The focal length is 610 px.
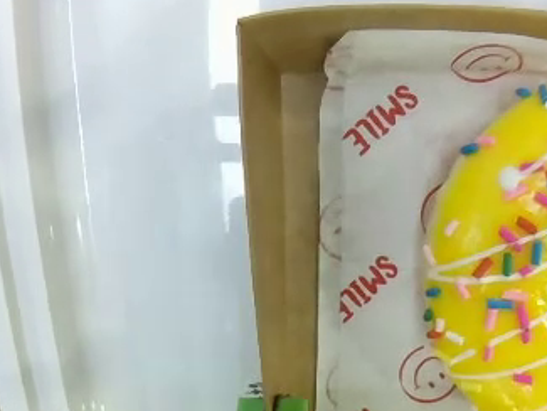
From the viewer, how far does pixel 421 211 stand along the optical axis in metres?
0.155

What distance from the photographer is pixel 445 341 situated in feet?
0.446

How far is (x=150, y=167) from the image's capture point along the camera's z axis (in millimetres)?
154

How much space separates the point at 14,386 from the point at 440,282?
0.108m

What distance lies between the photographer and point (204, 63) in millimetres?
149

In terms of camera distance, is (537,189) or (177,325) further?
(177,325)

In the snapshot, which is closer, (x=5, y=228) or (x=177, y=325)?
(x=5, y=228)

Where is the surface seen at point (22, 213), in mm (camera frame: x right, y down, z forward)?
(-60, 1, 138)

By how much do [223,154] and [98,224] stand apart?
3.8cm

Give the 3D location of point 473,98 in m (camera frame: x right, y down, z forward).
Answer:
(0.051, -0.028, 0.149)

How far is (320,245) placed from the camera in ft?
0.518

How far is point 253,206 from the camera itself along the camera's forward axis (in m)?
0.137

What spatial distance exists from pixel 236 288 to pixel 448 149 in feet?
0.217

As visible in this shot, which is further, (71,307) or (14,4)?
(71,307)

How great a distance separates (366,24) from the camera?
13.0cm

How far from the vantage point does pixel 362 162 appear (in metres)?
0.153

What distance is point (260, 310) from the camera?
0.470 ft

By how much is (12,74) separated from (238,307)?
83mm

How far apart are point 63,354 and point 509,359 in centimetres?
11.0

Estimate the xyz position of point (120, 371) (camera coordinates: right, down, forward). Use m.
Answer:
(-0.043, 0.046, 0.163)
